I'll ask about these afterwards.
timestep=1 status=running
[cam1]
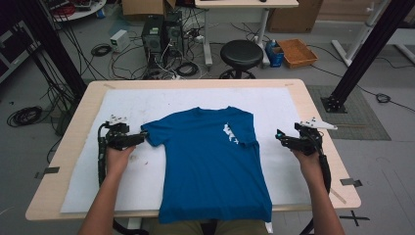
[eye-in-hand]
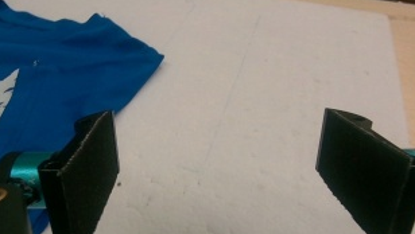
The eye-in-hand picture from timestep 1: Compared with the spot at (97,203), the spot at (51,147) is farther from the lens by 9.8 centimetres.
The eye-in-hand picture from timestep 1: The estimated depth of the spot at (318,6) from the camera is 33.6 centimetres.
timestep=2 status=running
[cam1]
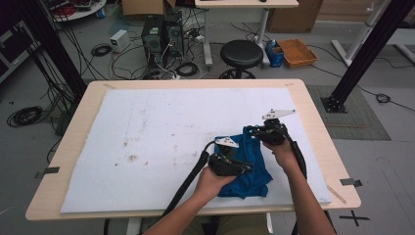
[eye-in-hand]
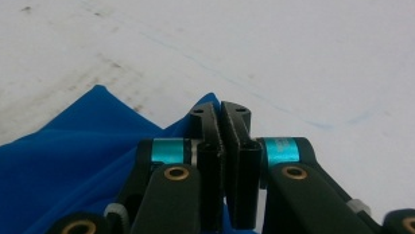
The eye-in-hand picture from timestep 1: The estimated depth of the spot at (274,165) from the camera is 18.1 centimetres.
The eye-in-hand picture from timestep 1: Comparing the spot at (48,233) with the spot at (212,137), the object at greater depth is the spot at (212,137).
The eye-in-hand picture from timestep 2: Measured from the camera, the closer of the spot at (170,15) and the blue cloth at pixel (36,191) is the blue cloth at pixel (36,191).
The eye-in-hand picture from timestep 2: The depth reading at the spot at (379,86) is 20.1 centimetres.
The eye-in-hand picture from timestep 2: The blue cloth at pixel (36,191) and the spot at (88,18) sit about 17.4 centimetres from each other.
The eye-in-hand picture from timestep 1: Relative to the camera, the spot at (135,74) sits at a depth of 22.9 centimetres.
